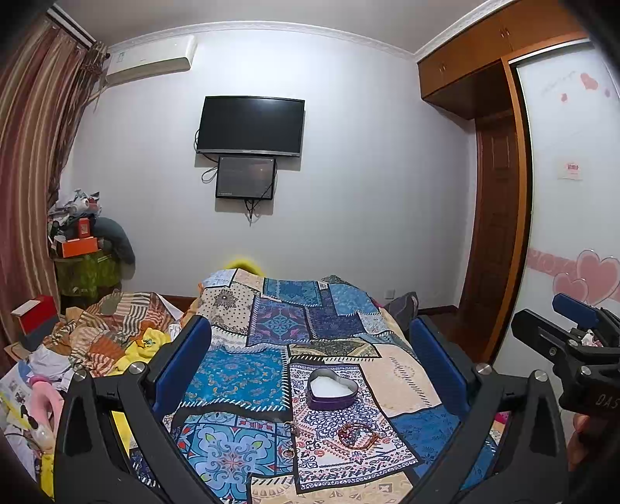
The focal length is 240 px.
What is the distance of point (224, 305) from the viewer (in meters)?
0.776

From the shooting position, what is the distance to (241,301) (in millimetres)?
832

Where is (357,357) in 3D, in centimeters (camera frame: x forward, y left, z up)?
(55.4, -11.9, -27.4)

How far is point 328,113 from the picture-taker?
158.4 centimetres

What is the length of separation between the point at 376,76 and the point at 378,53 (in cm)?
29.8

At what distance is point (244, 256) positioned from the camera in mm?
1671

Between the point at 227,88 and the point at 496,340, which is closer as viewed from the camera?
the point at 496,340

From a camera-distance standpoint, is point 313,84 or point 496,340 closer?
point 496,340

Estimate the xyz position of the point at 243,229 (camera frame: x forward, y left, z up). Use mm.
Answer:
(1637, 472, 145)

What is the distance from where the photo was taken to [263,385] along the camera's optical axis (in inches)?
16.95

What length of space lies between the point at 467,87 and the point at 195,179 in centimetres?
218.7

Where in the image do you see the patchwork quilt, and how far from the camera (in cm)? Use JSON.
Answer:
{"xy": [240, 380], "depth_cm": 41.6}

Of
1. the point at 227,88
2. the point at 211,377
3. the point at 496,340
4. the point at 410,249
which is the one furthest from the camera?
the point at 410,249

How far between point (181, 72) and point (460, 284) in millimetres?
3216

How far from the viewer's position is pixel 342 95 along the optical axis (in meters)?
1.574

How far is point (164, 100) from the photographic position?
4.330 feet

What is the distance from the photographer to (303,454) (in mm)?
265

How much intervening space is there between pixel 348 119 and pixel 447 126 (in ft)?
3.407
